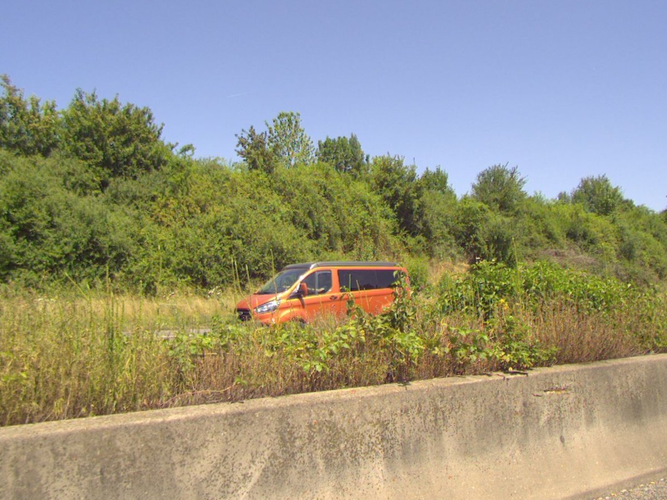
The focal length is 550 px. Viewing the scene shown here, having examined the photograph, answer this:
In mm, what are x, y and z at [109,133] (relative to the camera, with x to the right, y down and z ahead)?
(-11200, -5581, 27006)

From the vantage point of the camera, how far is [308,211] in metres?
31.0

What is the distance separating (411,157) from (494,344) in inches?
1400

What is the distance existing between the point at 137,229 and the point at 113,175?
3.28m

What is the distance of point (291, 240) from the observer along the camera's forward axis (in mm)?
27623

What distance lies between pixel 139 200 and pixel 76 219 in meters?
4.13

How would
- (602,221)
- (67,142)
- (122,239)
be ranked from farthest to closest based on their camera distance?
1. (602,221)
2. (67,142)
3. (122,239)

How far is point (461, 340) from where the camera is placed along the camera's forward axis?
3.73 m

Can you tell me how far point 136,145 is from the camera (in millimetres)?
27945

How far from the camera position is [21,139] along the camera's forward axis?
25.0 m

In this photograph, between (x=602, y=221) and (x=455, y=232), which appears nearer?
(x=455, y=232)

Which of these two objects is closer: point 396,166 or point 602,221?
point 396,166

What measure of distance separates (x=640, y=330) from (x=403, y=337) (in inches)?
122

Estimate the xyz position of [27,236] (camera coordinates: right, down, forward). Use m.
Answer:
(-12.23, -0.51, 21.22)

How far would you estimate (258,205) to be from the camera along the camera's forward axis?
2671 centimetres

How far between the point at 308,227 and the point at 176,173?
25.1 feet

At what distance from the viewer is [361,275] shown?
47.3ft

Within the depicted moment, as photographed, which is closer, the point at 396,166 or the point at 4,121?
the point at 4,121

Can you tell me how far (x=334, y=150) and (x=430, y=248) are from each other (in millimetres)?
11605

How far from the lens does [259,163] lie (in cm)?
3048

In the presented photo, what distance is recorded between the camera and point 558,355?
14.1 ft

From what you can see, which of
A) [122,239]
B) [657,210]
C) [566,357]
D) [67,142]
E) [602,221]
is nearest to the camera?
[566,357]

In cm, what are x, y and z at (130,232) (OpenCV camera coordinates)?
(-914, -75, 2416)
